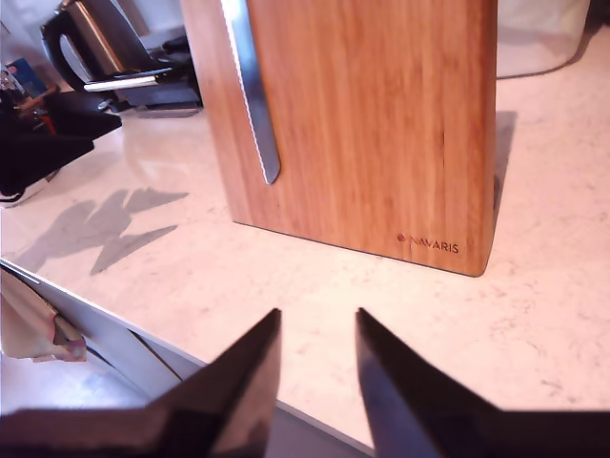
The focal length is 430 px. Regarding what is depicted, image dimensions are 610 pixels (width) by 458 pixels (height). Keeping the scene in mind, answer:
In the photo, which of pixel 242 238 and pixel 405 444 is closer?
pixel 405 444

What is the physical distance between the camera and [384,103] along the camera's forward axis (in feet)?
1.00

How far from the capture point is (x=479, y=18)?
0.820 feet

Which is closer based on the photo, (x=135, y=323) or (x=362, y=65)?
(x=362, y=65)

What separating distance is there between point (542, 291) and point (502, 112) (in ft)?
0.81

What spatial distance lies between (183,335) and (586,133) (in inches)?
15.93

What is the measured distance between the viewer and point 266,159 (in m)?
0.40

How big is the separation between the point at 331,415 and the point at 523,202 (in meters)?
0.23

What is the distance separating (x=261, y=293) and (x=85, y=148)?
206 millimetres

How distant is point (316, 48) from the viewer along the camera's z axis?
32.0 cm

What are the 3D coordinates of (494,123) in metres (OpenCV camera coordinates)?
(0.121, -0.070, 0.288)

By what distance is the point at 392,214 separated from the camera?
1.115ft

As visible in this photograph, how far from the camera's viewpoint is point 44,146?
385mm

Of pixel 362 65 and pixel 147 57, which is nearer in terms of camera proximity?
pixel 362 65

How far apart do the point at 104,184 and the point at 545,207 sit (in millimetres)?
659

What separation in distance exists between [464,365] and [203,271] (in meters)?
0.27

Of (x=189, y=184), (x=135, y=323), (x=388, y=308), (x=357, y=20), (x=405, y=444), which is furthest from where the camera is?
(x=189, y=184)

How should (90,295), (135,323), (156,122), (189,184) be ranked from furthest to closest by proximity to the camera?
(156,122) → (189,184) → (90,295) → (135,323)

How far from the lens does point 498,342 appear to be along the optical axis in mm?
277

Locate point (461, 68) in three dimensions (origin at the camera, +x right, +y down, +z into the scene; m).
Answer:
(0.092, -0.098, 0.265)

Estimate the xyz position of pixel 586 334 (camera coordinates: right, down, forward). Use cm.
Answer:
(16.5, 6.3, 26.1)

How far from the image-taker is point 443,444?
67 millimetres

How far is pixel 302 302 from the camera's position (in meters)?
0.36
